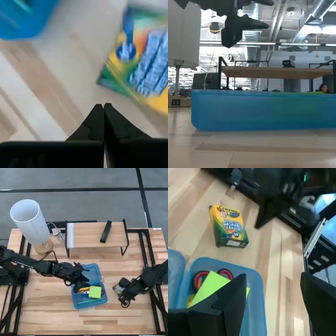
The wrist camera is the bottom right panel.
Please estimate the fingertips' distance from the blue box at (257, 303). Approx. 9 in.
